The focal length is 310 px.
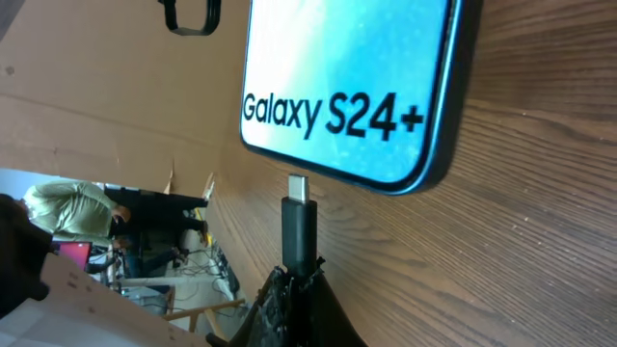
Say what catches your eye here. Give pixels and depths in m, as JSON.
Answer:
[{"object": "charger", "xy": [300, 231], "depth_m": 0.087}]

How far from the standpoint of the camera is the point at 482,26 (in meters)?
0.308

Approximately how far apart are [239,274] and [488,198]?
50.7 centimetres

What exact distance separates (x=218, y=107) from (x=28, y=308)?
2.173 feet

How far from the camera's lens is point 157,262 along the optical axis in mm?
3379

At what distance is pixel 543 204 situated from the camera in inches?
9.53

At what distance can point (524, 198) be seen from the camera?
0.831 feet

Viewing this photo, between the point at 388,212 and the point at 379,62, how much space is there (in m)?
0.320

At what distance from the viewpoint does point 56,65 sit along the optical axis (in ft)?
2.014

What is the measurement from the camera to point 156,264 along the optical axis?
337.9 centimetres

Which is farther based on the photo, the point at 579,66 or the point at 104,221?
the point at 104,221

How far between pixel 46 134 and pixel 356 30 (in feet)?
2.624

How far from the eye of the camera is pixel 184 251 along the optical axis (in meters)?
3.449

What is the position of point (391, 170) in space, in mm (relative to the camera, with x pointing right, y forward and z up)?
(16, 58, 0)

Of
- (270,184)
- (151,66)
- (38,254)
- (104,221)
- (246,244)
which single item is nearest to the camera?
(38,254)

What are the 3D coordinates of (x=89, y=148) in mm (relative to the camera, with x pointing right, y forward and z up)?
(-482, 690, 51)

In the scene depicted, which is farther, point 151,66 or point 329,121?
point 151,66

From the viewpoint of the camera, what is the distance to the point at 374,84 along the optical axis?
61 millimetres
